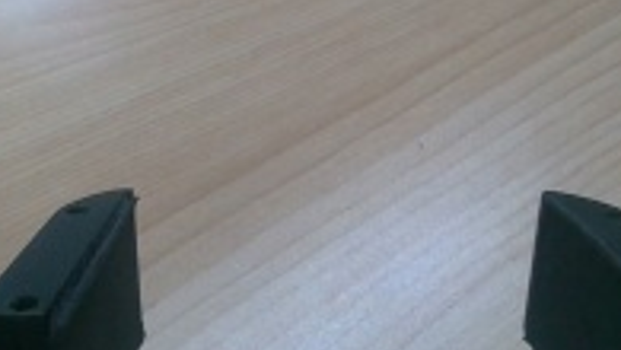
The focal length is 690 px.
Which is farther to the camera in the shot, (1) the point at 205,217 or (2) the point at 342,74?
(2) the point at 342,74

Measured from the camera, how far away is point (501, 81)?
0.26 meters

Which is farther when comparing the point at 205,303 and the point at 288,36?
the point at 288,36

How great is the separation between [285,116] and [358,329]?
82mm

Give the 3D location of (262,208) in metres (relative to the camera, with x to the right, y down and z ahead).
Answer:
(-0.015, 0.011, 0.217)

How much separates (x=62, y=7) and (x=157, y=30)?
4.1 cm

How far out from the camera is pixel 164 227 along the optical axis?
211mm

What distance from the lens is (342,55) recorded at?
0.26 m

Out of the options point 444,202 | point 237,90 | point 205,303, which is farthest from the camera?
point 237,90

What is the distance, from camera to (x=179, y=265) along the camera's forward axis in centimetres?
20.4

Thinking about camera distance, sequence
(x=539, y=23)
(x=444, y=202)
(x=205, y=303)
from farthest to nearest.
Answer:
(x=539, y=23) > (x=444, y=202) > (x=205, y=303)

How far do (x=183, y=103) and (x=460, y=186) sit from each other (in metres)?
0.10

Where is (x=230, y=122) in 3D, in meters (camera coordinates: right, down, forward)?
(-0.028, -0.018, 0.238)

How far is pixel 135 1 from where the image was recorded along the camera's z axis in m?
0.27

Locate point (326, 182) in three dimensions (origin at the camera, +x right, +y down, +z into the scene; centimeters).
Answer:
(0.5, 0.3, 22.5)

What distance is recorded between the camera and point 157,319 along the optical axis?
19.3 centimetres

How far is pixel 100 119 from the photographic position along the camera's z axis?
23.6 centimetres

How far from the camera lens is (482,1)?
0.28m

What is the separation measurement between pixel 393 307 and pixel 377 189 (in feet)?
0.14

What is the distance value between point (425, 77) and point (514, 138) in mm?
39

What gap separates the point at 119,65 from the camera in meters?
0.25

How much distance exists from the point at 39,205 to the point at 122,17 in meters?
0.09
